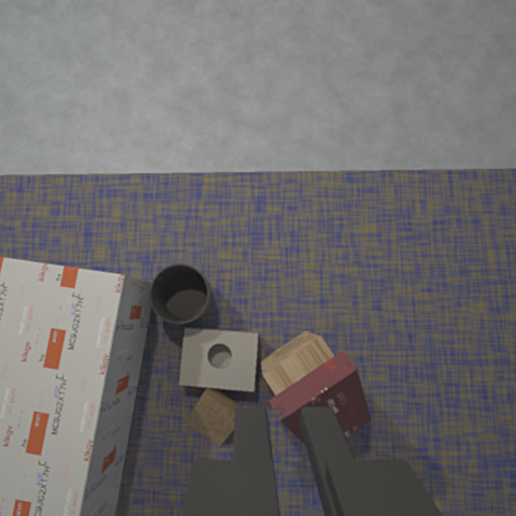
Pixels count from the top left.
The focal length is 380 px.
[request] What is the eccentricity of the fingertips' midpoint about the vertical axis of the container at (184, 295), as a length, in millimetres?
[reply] 100 mm
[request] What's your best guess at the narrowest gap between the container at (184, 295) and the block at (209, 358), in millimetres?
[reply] 5 mm
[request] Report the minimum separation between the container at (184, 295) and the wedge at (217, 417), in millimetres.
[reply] 65 mm
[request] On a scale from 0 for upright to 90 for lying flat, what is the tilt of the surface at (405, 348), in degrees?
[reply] 90 deg
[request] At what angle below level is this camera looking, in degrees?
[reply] 82 deg
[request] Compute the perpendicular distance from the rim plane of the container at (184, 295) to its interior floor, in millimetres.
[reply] 41 mm
